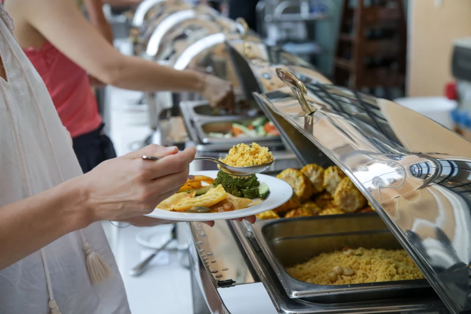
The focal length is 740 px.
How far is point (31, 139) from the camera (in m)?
1.191
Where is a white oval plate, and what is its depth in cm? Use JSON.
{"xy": [266, 205], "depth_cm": 116.9}
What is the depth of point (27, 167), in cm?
117.6
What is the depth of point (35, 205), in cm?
103.2
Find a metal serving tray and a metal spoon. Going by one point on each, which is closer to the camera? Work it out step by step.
Metal serving tray: pixel (331, 239), depth ≈ 132.8 cm
Metal spoon: pixel (229, 168), depth ≈ 116.2 cm
Compare the depths: 116.2 < 132.8
Closer: metal spoon
